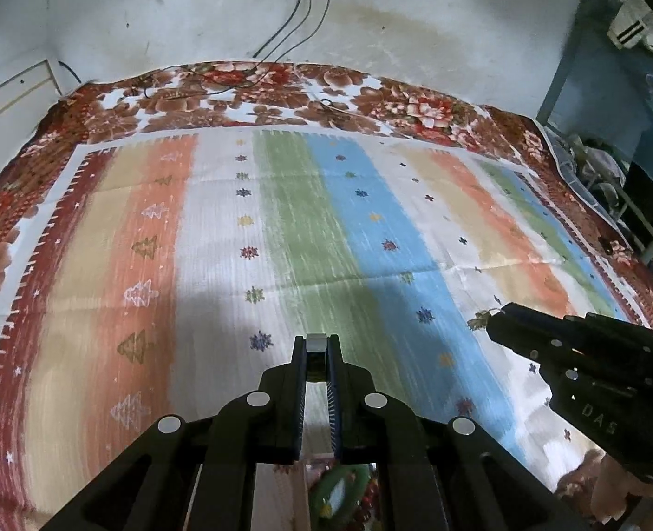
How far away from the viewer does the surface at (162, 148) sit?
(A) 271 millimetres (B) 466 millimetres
B
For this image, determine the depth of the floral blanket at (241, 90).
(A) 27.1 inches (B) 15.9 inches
A
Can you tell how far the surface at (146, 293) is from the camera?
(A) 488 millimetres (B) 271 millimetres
B
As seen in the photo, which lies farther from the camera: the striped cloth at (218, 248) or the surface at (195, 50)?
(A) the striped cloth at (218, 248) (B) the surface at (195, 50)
B
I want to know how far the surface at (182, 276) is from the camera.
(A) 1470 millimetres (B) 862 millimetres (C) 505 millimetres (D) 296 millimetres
D
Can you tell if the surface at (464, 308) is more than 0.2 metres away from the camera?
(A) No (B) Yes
B
